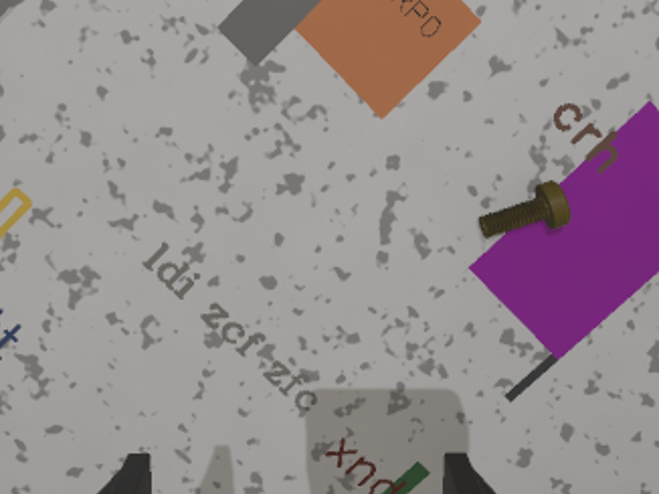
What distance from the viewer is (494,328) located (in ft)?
0.81

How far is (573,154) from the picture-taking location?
0.23 m

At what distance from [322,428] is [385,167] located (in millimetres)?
96

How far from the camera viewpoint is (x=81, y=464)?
10.01 inches

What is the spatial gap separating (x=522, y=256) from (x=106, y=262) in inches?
5.53

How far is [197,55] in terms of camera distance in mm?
218

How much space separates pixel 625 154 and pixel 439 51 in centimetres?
7.1

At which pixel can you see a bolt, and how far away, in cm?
[530,209], 22.5 cm

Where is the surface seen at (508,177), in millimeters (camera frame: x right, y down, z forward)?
(59, -23, 232)

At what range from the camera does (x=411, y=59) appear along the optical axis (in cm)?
22.1

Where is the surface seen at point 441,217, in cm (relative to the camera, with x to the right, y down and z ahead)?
(3.8, -1.0, 23.5)

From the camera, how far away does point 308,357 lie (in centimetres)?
24.7

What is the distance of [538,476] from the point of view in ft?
0.86

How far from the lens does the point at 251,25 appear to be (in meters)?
0.22

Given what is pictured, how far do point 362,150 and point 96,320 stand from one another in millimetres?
107
